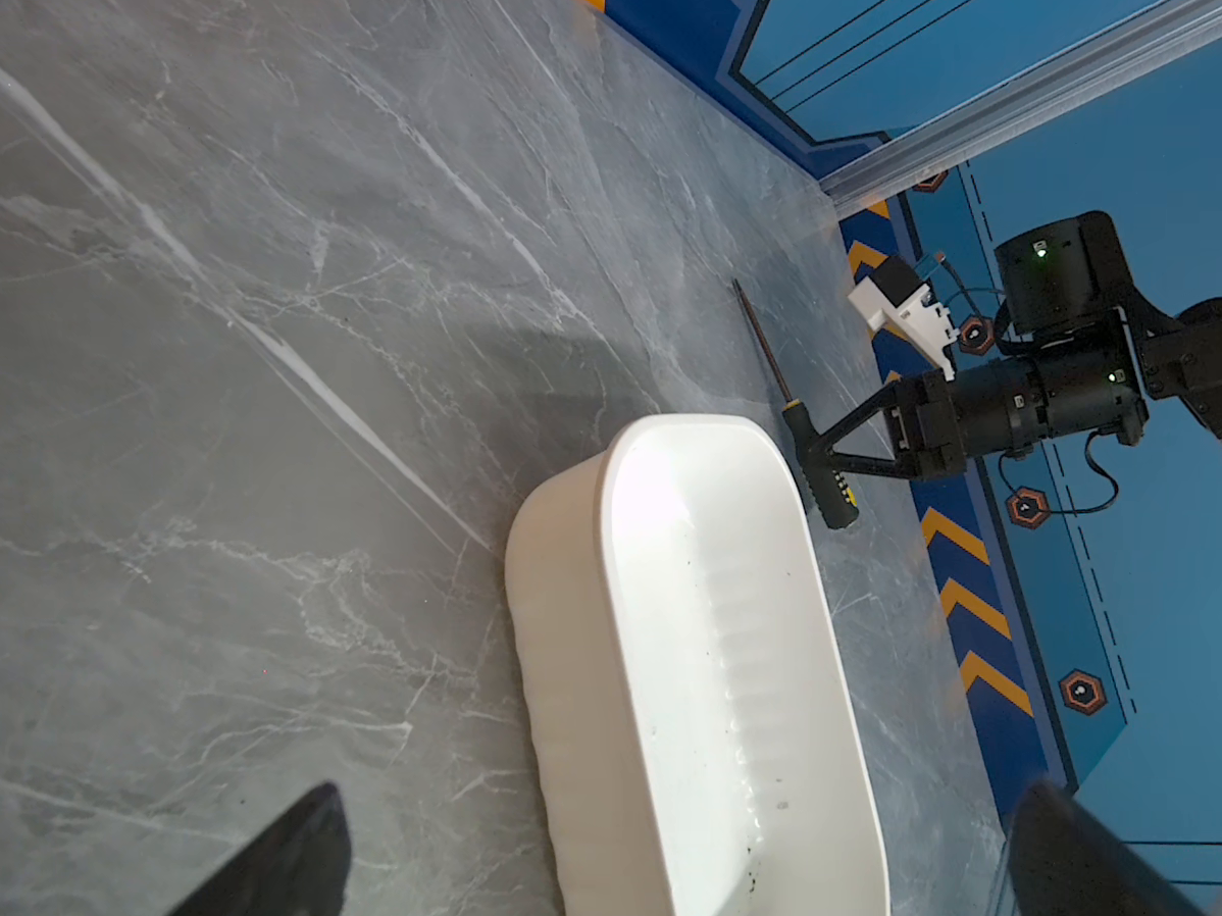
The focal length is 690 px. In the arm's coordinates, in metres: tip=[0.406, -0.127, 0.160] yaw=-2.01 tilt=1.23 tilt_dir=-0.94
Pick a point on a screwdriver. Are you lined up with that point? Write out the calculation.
Screwdriver: pixel (835, 501)
Where the gripper would land if lowered vertically: (197, 841)
Offset right in the picture: about 0.353 m
Offset up in the picture: about 0.204 m
Picture right, in the arm's axes = (cos(yaw), sin(yaw)) = (cos(-2.01), sin(-2.01)) = (-0.425, -0.905)
Picture up, in the arm's axes = (-sin(yaw), cos(yaw)) = (0.905, -0.425)
Move = offset right * picture right + offset up * picture up = 0.353 * (-0.425, -0.905) + 0.204 * (0.905, -0.425) = (0.035, -0.406) m
Target = tip + move = (0.406, -0.127) + (0.035, -0.406) = (0.441, -0.533) m
Length of the move = sqrt(0.035^2 + (-0.406)^2) = 0.408 m
Lined up (within 0.02 m)? 0.408 >= 0.02, so no
